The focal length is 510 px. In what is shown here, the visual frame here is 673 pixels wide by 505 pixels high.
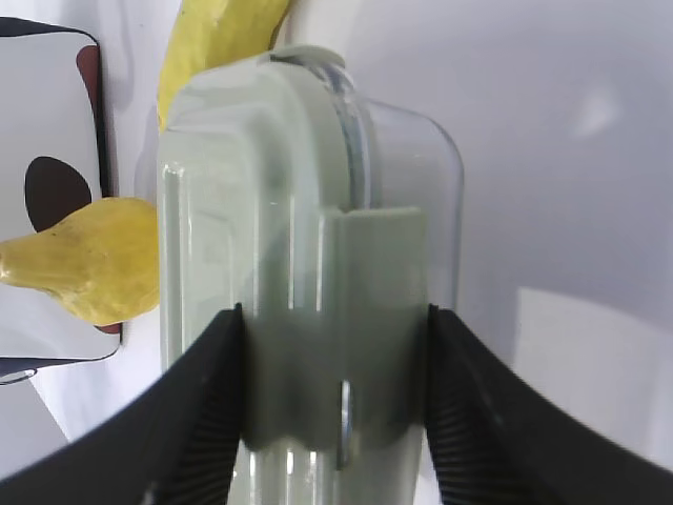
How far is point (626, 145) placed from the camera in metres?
0.117

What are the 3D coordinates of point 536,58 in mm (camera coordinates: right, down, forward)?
(50, -44, 130)

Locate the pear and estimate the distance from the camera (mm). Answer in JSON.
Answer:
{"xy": [95, 264], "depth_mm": 269}

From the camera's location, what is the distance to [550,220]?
0.132m

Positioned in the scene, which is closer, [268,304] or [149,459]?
[149,459]

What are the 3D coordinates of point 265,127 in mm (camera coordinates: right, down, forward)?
(-15, -22, 106)

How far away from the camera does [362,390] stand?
9.9 cm

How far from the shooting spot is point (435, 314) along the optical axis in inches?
4.35

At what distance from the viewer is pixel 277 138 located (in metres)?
0.104

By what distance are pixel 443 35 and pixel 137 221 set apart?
0.200 metres

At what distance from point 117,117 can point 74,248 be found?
0.135 metres

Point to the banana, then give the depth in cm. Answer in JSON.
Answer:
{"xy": [217, 41], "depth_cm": 19.9}

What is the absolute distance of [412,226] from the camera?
9.8cm

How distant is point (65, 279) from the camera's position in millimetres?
266

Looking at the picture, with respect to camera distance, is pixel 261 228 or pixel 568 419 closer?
pixel 568 419

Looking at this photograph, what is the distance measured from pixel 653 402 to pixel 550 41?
88 mm

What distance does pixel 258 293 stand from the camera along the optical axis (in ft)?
0.348

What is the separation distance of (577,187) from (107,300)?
0.243 metres

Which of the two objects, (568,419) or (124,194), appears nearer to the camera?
(568,419)
